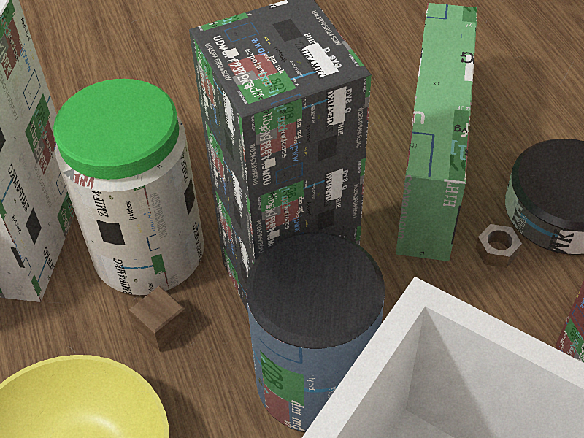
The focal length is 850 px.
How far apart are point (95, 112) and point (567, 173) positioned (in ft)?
1.058

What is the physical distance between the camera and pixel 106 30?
0.756 meters

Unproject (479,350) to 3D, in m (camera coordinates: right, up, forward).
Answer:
(0.094, -0.066, 0.428)

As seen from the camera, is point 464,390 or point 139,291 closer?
point 464,390

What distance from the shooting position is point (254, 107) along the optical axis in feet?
1.302

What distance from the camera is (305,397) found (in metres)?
0.476

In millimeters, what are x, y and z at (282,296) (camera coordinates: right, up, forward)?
(-5, -40, 447)

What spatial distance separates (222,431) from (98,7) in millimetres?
433

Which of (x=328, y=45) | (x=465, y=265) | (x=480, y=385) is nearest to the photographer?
(x=328, y=45)

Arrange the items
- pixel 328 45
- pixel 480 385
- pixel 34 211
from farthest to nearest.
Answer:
pixel 34 211, pixel 480 385, pixel 328 45

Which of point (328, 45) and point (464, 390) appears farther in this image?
point (464, 390)

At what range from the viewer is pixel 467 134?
0.551 metres

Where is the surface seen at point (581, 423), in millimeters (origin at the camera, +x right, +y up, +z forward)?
(143, -101, 420)

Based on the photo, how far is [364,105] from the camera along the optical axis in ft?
1.394

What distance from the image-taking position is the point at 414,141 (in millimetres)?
548

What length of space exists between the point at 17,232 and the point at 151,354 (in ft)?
0.376

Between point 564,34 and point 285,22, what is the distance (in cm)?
39.2

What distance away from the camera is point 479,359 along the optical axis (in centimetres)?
43.3

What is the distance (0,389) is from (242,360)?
0.484 ft

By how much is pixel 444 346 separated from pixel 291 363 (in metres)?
0.080

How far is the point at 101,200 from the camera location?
49.7 centimetres

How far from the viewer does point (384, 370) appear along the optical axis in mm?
413
